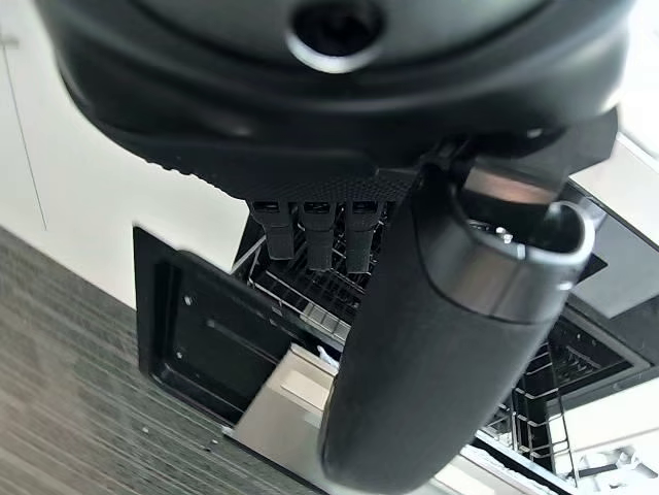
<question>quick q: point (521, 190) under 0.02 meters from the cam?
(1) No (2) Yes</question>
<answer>(1) No</answer>
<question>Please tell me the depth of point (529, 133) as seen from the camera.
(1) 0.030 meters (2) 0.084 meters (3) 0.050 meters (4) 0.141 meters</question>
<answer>(3) 0.050 meters</answer>
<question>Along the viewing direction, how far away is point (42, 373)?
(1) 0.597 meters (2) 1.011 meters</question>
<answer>(1) 0.597 meters</answer>
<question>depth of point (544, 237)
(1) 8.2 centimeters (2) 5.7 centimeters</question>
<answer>(2) 5.7 centimeters</answer>
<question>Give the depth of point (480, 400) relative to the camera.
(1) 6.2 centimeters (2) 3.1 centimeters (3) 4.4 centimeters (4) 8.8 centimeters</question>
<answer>(1) 6.2 centimeters</answer>
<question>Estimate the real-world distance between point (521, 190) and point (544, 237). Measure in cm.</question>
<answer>1.1 centimeters</answer>
